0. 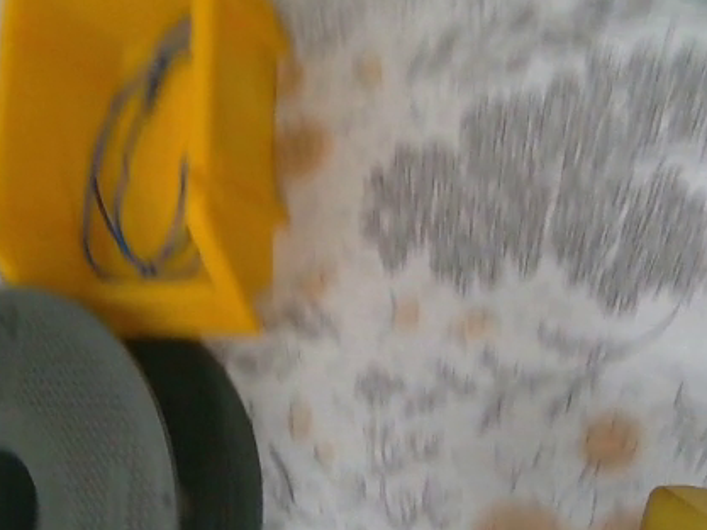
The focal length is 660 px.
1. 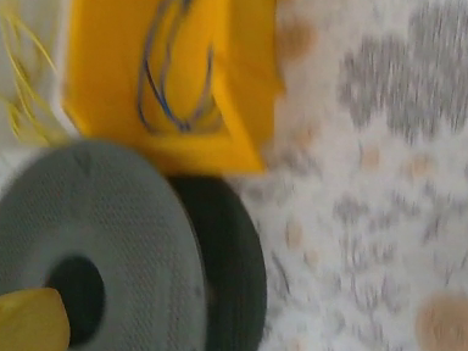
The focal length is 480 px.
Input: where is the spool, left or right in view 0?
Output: Left
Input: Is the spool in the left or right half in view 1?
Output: Left
